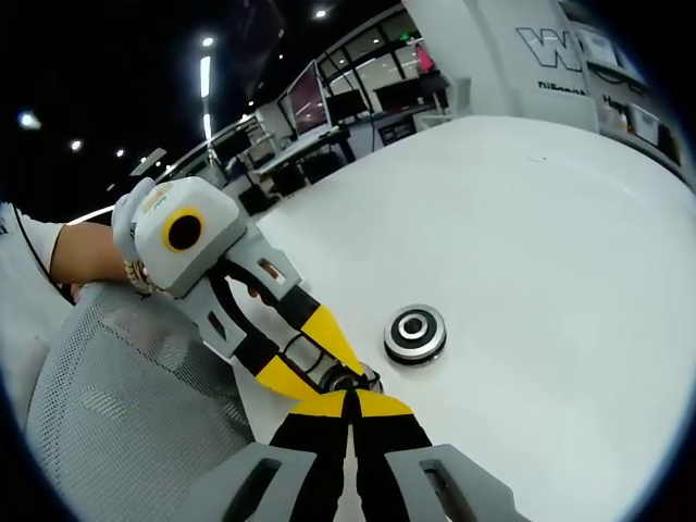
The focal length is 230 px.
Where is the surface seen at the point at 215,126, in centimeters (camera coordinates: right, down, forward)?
(-300.1, -335.0, 363.7)

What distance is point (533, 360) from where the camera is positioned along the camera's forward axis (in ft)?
0.35

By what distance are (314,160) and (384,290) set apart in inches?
106.46

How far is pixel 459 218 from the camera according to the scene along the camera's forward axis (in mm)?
240

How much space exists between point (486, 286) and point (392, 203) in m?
0.20

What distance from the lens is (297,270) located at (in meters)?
0.29

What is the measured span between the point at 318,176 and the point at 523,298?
107.31 inches

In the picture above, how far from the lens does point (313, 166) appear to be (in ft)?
8.28

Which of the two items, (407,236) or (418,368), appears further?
(407,236)

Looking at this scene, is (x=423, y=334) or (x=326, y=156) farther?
(x=326, y=156)

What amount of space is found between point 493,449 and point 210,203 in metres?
0.21

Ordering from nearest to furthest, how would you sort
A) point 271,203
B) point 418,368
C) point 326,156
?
1. point 418,368
2. point 326,156
3. point 271,203

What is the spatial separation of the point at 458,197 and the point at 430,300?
0.18m

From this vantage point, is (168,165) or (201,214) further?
(168,165)

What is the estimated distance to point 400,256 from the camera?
230 mm

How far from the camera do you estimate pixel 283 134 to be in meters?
4.34

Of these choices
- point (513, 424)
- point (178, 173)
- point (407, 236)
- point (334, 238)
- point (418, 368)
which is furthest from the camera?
point (178, 173)

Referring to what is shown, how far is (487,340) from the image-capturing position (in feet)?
0.43

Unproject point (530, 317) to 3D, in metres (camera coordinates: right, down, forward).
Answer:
(0.130, 0.029, 0.128)

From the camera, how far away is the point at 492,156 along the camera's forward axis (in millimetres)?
345

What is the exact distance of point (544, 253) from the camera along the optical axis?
6.15 inches

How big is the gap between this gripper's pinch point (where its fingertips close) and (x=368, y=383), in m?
0.008

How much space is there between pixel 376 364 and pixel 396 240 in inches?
5.72

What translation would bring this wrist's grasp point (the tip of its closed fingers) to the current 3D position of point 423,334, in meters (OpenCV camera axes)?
(0.041, -0.026, 0.010)

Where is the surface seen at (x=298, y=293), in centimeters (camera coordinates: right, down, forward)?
(-3.2, 1.0, 14.0)

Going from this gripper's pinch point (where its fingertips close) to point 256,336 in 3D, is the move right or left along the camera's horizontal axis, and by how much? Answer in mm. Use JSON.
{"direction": "left", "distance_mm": 61}

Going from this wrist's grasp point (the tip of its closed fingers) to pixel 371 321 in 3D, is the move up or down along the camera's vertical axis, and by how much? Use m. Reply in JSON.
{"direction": "up", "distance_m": 0.026}
